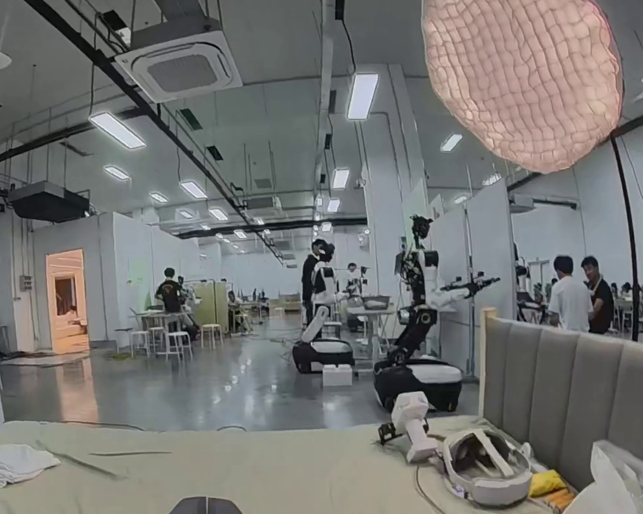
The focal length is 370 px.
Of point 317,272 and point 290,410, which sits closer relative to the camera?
point 290,410

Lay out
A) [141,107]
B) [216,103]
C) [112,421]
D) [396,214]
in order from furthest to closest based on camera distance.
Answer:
[216,103], [396,214], [141,107], [112,421]

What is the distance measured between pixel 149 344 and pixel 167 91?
4371 millimetres

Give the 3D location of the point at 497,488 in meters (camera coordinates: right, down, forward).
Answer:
(0.414, 0.447, 0.638)

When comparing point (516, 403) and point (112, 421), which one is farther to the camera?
point (112, 421)

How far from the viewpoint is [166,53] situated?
9.739 feet

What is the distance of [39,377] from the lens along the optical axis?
3941mm

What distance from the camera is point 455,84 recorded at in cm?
141.2

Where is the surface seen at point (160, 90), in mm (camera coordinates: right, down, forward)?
(-1565, -1877, 3492)

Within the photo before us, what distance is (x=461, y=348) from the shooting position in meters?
3.868

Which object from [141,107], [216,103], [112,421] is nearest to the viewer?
[112,421]

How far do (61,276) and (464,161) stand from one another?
9091 mm

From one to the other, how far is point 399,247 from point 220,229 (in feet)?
12.190

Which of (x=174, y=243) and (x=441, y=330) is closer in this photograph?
(x=441, y=330)

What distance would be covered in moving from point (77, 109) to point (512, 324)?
24.036 feet

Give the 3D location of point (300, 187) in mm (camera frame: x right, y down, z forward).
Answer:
(-435, -1601, 8551)

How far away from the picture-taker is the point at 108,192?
23.799 feet

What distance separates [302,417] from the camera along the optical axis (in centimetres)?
266.3

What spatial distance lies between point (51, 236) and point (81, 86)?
11.069ft

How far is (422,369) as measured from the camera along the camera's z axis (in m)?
2.737

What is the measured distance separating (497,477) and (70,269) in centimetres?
811.3

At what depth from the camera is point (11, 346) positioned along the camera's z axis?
5.394 meters

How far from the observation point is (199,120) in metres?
7.663
